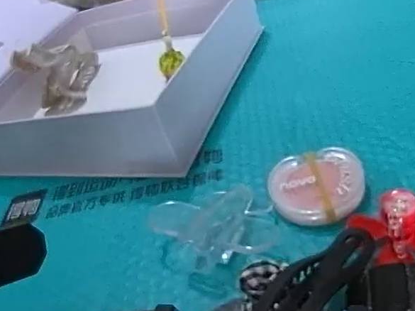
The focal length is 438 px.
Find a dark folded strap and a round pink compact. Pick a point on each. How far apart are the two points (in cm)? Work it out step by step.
Dark folded strap: at (412, 297), depth ≈ 15.3 cm
Round pink compact: at (318, 186), depth ≈ 24.1 cm
Difference across the image ≈ 5.0 cm
Depth difference = 24.1 − 15.3 = 8.8 cm
Straight-line distance = √(difference across the image² + depth difference²) = √(5.0² + 8.8²) = 10.1 cm
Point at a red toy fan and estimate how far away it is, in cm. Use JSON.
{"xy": [402, 230], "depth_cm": 19.4}
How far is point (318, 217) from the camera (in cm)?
23.2
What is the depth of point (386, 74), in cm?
32.3
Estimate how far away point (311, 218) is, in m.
0.233
